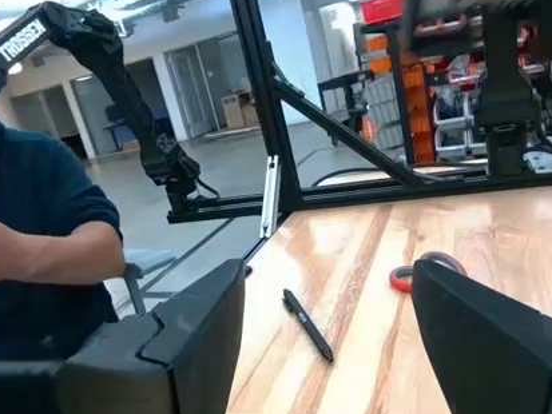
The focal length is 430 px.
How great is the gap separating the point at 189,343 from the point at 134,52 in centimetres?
516.8

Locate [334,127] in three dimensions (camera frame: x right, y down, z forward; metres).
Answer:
(0.097, -0.131, 0.705)

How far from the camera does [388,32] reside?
7.771 ft

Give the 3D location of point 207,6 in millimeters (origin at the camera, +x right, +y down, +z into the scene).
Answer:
(-722, -2138, 4547)

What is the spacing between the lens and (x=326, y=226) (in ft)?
2.196

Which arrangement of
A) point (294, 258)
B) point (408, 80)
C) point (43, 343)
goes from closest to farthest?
point (294, 258) < point (43, 343) < point (408, 80)

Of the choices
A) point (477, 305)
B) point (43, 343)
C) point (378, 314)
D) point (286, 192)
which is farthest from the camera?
point (286, 192)

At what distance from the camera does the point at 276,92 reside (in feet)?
2.348

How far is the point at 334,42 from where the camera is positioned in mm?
4541

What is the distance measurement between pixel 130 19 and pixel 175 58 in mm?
623

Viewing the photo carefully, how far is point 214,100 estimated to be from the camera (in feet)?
15.773

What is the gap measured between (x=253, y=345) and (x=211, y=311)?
1.202ft

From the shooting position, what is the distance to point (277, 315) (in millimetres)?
464

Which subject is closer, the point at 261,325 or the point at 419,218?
the point at 261,325

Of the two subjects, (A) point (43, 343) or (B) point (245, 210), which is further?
(B) point (245, 210)

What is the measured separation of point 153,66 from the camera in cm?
473.3

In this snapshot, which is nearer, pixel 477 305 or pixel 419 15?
pixel 477 305

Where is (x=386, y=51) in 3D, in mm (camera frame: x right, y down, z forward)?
(635, -889, 2426)

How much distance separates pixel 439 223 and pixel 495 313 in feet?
1.766

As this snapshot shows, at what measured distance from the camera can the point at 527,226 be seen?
509 millimetres

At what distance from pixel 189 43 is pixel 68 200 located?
4.411 meters

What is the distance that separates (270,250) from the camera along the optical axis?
2.098 ft

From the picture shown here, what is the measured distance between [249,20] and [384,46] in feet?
6.679
